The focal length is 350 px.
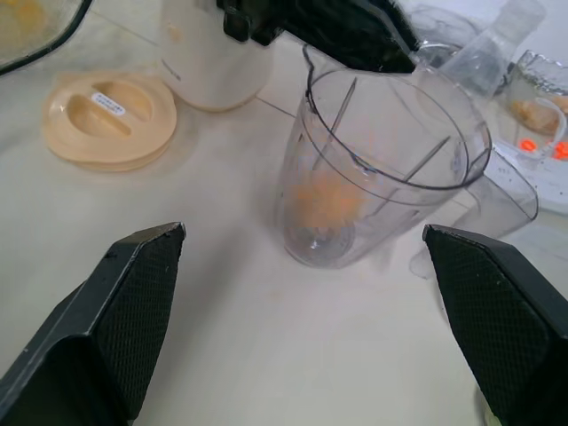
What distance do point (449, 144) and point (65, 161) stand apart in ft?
1.12

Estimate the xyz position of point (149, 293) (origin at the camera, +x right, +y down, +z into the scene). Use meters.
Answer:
(-0.028, 0.017, 0.074)

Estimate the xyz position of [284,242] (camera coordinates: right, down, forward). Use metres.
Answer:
(0.003, 0.030, 0.337)

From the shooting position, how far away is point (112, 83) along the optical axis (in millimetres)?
379

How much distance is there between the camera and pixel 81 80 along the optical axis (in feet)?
1.21

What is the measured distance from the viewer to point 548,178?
1.595 feet

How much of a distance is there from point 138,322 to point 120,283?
0.036 ft

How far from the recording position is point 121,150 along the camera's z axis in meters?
0.34

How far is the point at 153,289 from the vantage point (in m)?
0.08

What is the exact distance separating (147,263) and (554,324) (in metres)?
0.07

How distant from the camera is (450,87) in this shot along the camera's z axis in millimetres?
232

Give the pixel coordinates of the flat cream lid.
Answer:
(112, 119)

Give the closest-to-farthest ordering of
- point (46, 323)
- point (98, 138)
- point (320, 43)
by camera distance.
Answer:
point (46, 323) → point (320, 43) → point (98, 138)

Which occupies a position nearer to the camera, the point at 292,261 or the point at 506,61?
the point at 292,261

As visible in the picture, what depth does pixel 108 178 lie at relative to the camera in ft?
1.12

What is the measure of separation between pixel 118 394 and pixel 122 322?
0.041ft

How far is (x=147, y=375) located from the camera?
0.237ft
